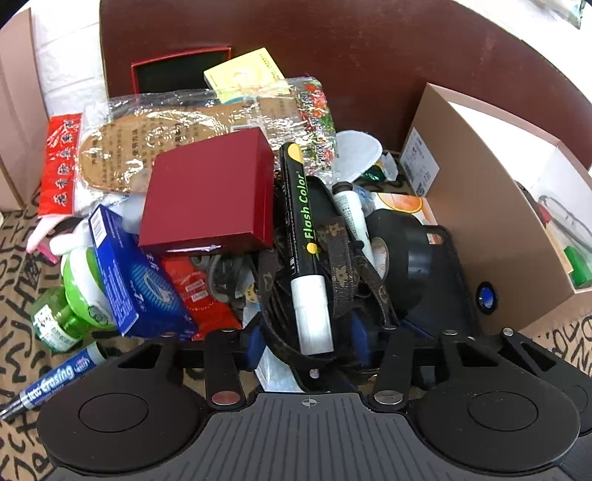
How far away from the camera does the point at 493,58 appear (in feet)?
0.729

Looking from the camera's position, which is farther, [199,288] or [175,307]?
[199,288]

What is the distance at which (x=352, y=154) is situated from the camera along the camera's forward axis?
0.835ft

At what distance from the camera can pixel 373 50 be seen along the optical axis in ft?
0.768

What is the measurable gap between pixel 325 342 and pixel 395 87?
0.291 meters

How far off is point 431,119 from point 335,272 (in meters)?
0.221

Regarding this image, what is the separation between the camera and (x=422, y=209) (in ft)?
0.870

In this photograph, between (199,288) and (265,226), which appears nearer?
(265,226)

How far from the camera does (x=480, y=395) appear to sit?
0.053 metres

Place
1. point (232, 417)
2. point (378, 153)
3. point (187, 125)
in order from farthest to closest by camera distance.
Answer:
point (378, 153), point (187, 125), point (232, 417)

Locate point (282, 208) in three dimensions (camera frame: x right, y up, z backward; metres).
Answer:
(-0.015, 0.026, -0.168)

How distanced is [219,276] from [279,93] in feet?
0.533

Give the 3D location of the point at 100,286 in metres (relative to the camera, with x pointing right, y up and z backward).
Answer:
(-0.129, -0.022, -0.137)

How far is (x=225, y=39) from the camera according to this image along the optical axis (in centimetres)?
21.3

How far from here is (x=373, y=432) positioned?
0.049 m

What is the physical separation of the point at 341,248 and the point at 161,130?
172mm

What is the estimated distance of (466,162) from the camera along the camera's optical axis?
204 millimetres

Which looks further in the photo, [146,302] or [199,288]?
[199,288]

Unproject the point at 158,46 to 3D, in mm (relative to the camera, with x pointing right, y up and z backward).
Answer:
(-160, 221, -202)

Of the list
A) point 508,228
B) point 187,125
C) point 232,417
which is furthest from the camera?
point 187,125

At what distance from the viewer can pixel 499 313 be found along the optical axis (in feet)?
0.546

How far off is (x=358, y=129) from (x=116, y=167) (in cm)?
27.1

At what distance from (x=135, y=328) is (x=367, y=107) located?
31.6 cm
